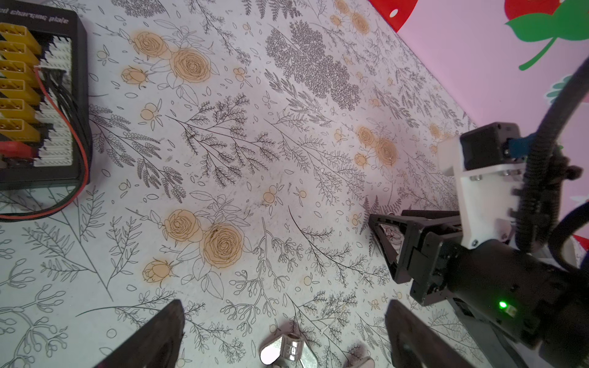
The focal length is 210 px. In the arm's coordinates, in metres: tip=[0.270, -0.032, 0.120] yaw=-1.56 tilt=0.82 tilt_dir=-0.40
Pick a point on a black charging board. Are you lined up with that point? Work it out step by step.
Black charging board: pixel (48, 22)
Going straight down, the gripper lands at: (237, 282)
Gap right in the image ≈ -0.166 m
Gap up in the image ≈ 0.197 m
Image right, in the arm's axes = (cos(yaw), sin(yaw)) = (cos(-1.56), sin(-1.56)) = (0.011, -1.000)
Image up, in the arm's axes = (-sin(yaw), cos(yaw)) = (1.000, 0.011)
Move = gap right × image right + gap up × image up = -0.166 × (0.011, -1.000) + 0.197 × (1.000, 0.011) = (0.195, 0.168) m
Target = tip + move = (0.270, -0.032) + (0.195, 0.168) = (0.465, 0.136) m
Distance to move = √(0.195² + 0.168²) = 0.257 m
Lined up (within 0.02 m)? 0.257 ≥ 0.02, so no
